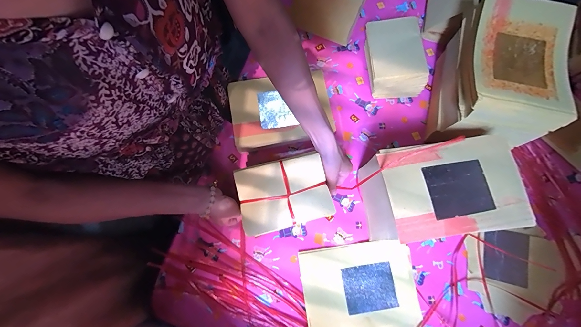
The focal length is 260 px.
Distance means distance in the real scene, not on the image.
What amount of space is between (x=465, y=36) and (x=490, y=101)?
170 mm

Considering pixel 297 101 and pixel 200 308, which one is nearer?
pixel 297 101

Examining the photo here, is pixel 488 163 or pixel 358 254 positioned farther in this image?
pixel 358 254

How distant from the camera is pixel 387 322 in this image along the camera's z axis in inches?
20.39

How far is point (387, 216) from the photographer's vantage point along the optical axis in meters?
0.445

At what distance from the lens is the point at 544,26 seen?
47.3 centimetres

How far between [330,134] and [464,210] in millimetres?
250

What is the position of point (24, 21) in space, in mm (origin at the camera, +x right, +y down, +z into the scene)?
(-158, -84, 153)

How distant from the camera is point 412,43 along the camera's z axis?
56.8 centimetres

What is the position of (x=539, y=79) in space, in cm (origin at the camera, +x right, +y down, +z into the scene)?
(43.3, -14.6, 44.7)

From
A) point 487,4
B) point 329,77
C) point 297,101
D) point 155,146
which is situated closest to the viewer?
point 155,146

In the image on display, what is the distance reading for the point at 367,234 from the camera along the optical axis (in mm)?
565

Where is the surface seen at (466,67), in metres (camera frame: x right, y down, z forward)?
(0.340, -0.185, 0.497)

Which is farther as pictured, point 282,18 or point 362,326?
point 362,326

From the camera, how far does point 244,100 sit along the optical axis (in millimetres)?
592

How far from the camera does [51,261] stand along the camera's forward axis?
372 mm

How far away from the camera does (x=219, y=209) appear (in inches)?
17.92

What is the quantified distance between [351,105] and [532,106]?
13.23 inches

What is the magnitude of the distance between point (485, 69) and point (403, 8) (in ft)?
1.206

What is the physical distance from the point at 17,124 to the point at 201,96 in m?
0.283

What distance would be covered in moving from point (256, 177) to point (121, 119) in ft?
0.822

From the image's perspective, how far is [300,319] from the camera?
1.687 feet

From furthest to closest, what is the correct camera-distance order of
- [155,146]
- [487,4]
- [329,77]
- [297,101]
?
1. [329,77]
2. [487,4]
3. [297,101]
4. [155,146]
